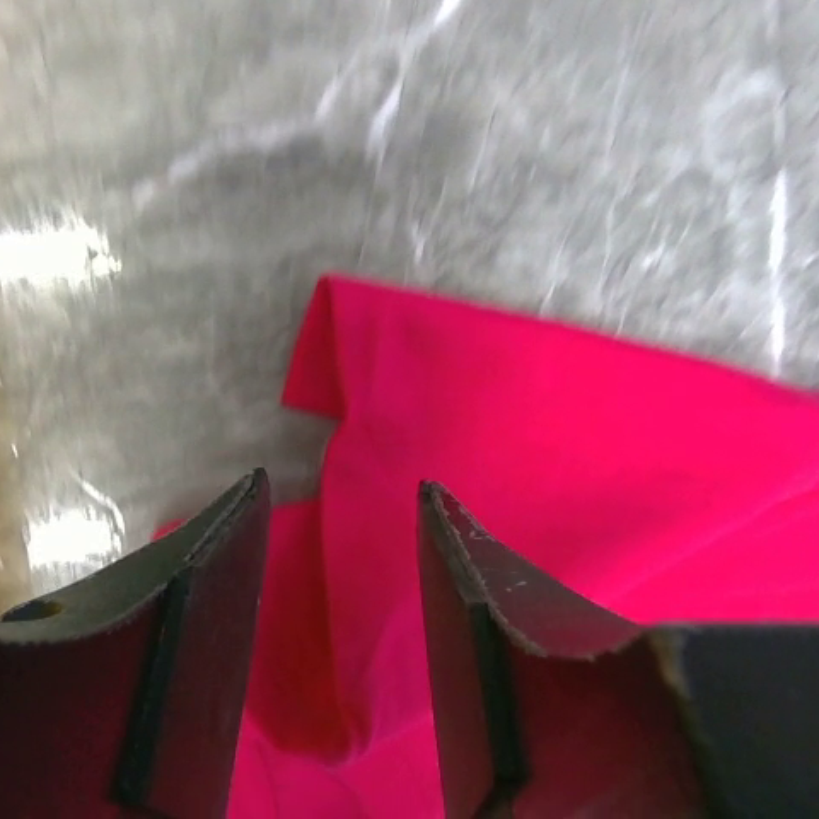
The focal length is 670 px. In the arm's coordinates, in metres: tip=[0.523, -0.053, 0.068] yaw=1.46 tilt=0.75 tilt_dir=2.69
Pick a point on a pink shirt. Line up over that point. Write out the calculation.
Pink shirt: at (562, 461)
Where the gripper would land: (300, 445)
Error right in the picture ≈ 0.079 m
Error up in the picture ≈ -0.006 m
Picture right, in the arm's axes = (cos(yaw), sin(yaw)) = (cos(1.46), sin(1.46)) = (0.111, 0.994)
Picture up, in the arm's axes = (-sin(yaw), cos(yaw)) = (-0.994, 0.111)
Move = error right * picture right + error up * picture up = 0.079 * (0.111, 0.994) + (-0.006) * (-0.994, 0.111) = (0.015, 0.078) m
Target = tip + move = (0.523, -0.053) + (0.015, 0.078) = (0.538, 0.025) m
Distance to move = sqrt(0.015^2 + 0.078^2) = 0.079 m
Lined up to begin with (within 0.02 m)? 0.079 >= 0.02, so no
